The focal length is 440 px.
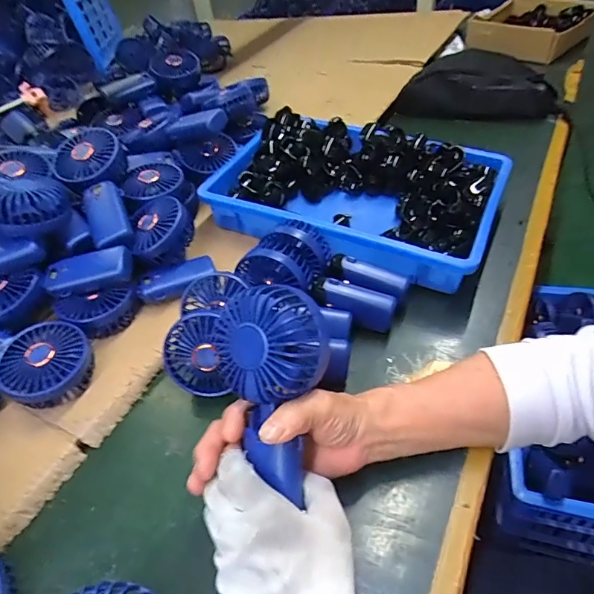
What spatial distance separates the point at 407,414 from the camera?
1.197 ft

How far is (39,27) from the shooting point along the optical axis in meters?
1.060

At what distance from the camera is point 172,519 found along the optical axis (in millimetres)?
383

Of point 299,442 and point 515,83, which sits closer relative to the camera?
point 299,442

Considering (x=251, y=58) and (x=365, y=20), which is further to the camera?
(x=365, y=20)

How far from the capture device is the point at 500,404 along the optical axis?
14.59 inches

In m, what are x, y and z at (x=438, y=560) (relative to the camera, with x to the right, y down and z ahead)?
(0.109, 0.203, 0.340)

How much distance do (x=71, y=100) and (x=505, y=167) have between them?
1.001 m

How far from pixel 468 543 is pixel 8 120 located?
0.905 m

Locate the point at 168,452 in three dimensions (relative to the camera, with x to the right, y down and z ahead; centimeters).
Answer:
(-12.4, 15.1, 42.5)

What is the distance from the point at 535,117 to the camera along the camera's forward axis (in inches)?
30.89

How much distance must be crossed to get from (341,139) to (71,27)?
34.96 inches

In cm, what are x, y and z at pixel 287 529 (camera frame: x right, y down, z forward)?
(-0.6, 15.1, 28.6)

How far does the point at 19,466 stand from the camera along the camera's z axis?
16.26 inches

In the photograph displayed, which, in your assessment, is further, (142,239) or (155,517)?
(142,239)

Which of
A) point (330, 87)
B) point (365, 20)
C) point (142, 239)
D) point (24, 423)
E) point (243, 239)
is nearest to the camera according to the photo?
point (24, 423)

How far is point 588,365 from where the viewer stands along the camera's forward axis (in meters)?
0.364

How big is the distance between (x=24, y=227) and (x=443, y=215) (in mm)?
489

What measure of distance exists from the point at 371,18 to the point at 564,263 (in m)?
1.113

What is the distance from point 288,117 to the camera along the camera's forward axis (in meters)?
0.685

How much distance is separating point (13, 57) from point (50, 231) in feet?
2.771

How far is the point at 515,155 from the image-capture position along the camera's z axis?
2.288ft

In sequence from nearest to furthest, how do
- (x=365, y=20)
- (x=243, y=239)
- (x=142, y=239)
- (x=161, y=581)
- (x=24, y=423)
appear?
1. (x=161, y=581)
2. (x=24, y=423)
3. (x=142, y=239)
4. (x=243, y=239)
5. (x=365, y=20)
